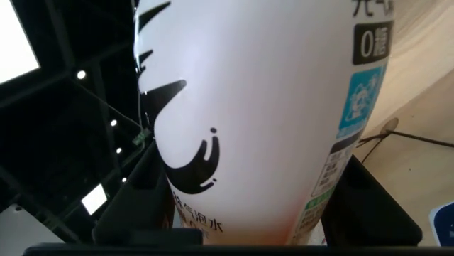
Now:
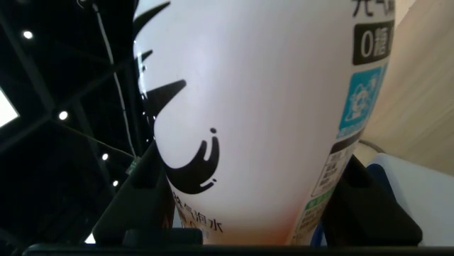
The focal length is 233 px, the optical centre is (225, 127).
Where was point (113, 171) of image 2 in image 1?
[119, 139]
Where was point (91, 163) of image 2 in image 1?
[99, 127]
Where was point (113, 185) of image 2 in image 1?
[117, 153]
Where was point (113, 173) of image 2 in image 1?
[119, 140]
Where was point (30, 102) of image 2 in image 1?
[51, 56]
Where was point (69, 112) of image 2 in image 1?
[87, 73]
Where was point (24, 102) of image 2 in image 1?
[46, 54]
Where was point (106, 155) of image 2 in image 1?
[114, 121]
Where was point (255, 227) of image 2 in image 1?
moved
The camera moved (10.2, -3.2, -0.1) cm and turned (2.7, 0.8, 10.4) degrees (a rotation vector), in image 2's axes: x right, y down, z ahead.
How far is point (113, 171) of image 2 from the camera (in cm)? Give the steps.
Same point in image 1: (119, 139)
Lens distortion: small
Without the rotation = (119, 139) rotated by (-2.7, -0.8, -10.4) degrees = (119, 170)
Shift in x = 119 - 113 = 6 px, too small to triangulate
Depth by eye ≈ 396.0 cm
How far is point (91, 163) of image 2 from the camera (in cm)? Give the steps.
Same point in image 1: (99, 127)
Lens distortion: small
Without the rotation = (99, 127) rotated by (-2.7, -0.8, -10.4) degrees = (97, 161)
Shift in x = 97 - 91 = 6 px, too small to triangulate
Depth by eye ≈ 357.7 cm
